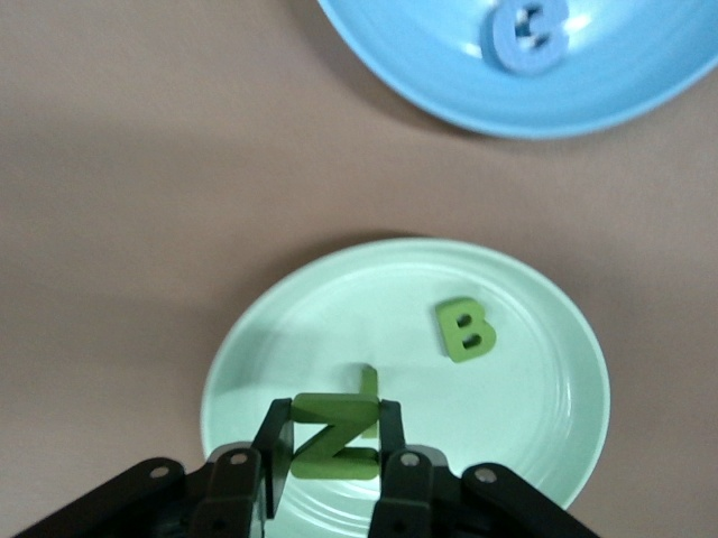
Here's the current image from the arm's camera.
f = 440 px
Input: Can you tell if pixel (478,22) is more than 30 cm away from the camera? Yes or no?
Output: no
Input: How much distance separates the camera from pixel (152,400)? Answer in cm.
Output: Looking through the camera, pixel (152,400) is about 23.1 cm away.
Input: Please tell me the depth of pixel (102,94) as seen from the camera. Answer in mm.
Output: Pixel (102,94) appears at a camera distance of 184 mm.
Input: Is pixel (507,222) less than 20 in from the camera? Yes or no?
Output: yes
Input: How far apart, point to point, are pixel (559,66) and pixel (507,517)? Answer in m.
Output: In the real scene, pixel (559,66) and pixel (507,517) are separated by 0.176 m, point to point.
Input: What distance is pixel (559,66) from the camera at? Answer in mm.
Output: The distance between the lens and pixel (559,66) is 184 mm.
